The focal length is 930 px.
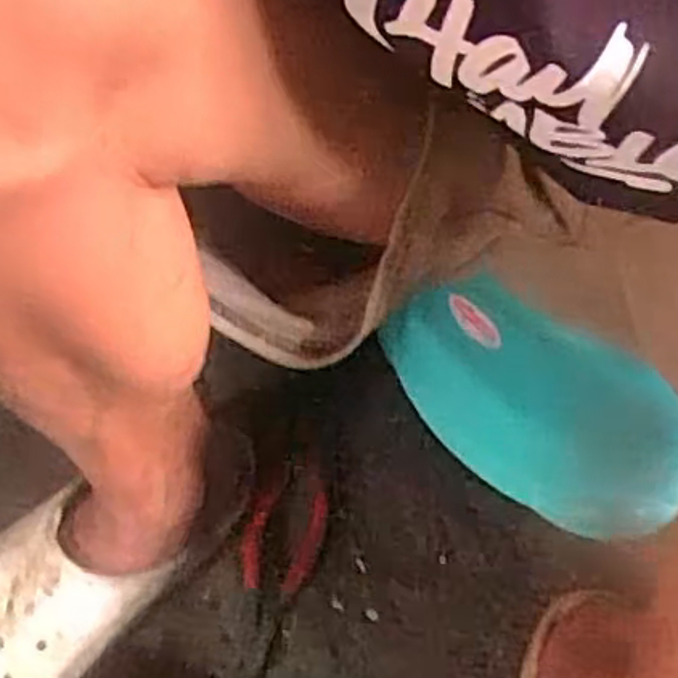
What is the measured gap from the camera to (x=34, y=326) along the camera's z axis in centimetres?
32.2

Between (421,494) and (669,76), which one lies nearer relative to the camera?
(669,76)

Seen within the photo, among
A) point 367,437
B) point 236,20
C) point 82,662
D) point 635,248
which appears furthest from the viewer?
point 367,437

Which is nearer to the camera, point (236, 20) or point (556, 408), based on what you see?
point (236, 20)

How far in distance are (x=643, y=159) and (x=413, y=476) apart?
0.421 metres

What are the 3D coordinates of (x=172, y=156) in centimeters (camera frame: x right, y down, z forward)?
(-5.0, -5.5, 28.1)

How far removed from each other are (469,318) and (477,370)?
0.203 feet

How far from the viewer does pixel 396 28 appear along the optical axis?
0.867 ft

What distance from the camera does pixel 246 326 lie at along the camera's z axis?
0.472m

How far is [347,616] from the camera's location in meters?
0.617

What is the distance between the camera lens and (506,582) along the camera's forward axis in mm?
627

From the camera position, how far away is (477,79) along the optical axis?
0.863ft

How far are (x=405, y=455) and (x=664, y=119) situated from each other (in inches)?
18.00

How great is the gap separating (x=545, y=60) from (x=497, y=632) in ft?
1.512

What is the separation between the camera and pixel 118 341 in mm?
333

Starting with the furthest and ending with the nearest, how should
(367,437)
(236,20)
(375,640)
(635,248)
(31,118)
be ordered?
(367,437), (375,640), (635,248), (236,20), (31,118)

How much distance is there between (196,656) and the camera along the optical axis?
588 mm

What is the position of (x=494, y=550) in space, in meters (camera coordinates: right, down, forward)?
(0.107, 0.146, 0.642)

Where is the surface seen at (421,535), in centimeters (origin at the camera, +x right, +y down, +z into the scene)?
(5.8, 13.7, 65.0)

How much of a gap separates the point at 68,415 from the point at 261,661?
0.269 metres

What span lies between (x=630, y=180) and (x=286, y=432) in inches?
16.42

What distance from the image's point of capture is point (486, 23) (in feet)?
0.778

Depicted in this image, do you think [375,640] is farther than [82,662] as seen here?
Yes
